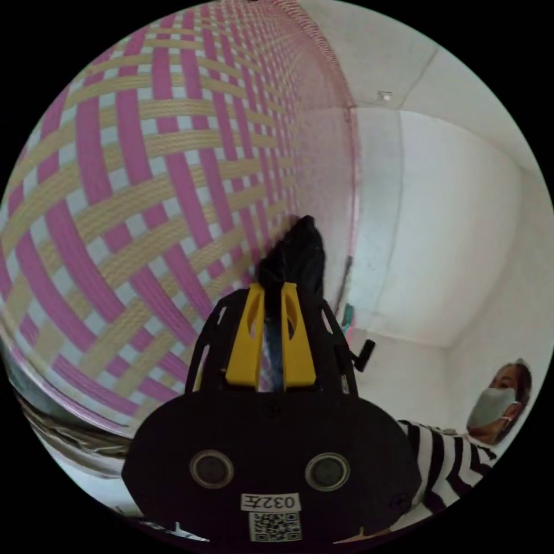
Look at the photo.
depth reading for pixel x=355, y=400: 46 millimetres.
lens-to-pixel x=288, y=419 distance: 42 millimetres.
pixel x=328, y=401 depth value: 46 millimetres.
pixel x=213, y=401 distance from viewpoint: 45 millimetres.
range to pixel x=245, y=411: 44 millimetres.
